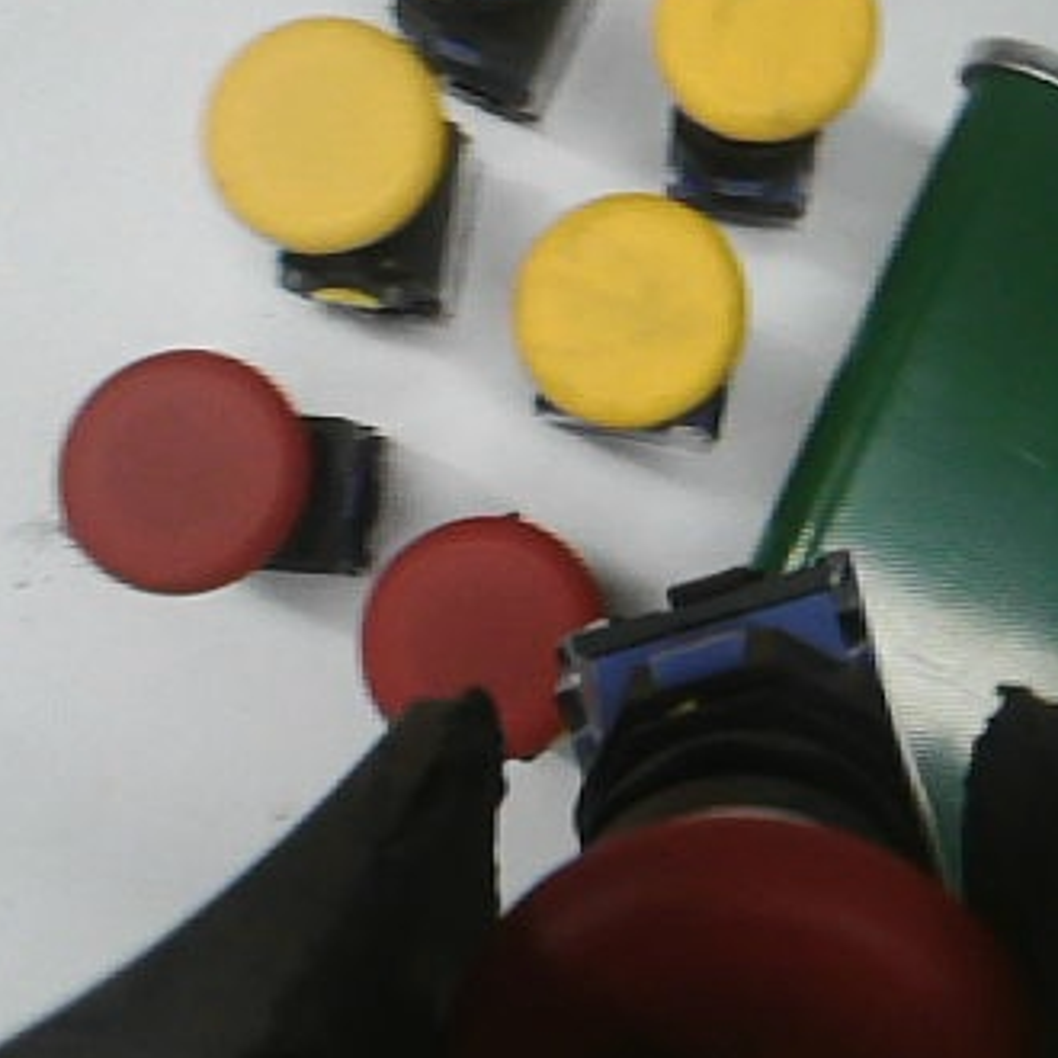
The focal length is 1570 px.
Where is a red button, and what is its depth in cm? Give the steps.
Position in the image: (184, 456)
Endpoints: (96, 561), (270, 386)
Apparent span = sqrt((270 - 96)^2 + (561 - 386)^2) = 247 px
Real span ≈ 3.7 cm
Distance from the camera = focal length * real span / apparent span = 1570 * 3.7 / 247 = 23.5 cm
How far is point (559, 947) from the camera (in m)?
0.097
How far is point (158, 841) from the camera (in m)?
0.313
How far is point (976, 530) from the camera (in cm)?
25.5
